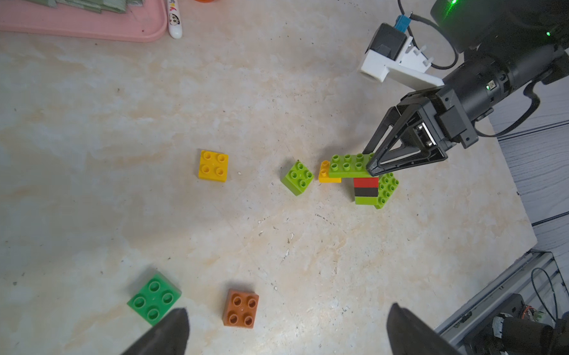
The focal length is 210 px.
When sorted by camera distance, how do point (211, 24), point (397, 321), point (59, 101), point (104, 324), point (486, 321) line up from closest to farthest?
point (397, 321) → point (104, 324) → point (59, 101) → point (211, 24) → point (486, 321)

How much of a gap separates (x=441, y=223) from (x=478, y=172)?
0.192m

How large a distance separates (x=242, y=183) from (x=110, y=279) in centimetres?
16.0

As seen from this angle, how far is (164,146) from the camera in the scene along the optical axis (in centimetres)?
24.9

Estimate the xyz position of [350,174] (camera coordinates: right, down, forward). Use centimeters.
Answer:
(8.9, -0.3, 28.9)

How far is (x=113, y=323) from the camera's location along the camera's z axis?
0.189 m

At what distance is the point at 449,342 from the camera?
1.085ft

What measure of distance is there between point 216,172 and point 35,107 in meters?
0.178

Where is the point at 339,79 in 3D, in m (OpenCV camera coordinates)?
(0.097, -0.159, 0.389)

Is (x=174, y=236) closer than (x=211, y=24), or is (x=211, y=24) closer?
(x=174, y=236)

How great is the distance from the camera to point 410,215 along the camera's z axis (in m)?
0.371

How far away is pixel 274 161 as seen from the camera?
0.299 meters

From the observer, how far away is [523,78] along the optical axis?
22.1cm

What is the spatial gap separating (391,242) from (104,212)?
0.381 meters

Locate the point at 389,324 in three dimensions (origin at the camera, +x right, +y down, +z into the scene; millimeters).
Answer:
(45, 59, 88)

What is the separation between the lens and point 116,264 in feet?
0.666

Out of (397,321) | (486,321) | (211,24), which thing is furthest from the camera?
(486,321)

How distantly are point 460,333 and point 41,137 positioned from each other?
61.6 cm

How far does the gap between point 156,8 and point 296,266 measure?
35.2cm

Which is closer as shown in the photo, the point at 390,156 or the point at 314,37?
the point at 390,156

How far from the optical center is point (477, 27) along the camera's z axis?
0.228 meters

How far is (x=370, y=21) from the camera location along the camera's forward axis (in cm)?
46.6

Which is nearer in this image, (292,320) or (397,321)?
(397,321)
